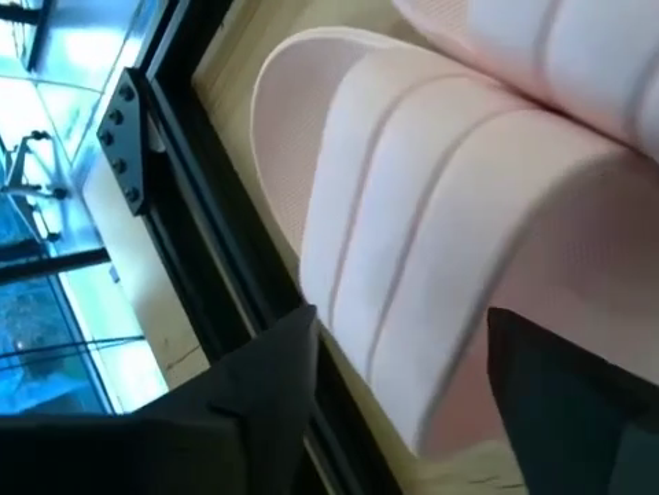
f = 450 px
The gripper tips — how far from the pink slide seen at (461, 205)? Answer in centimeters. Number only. 3.5
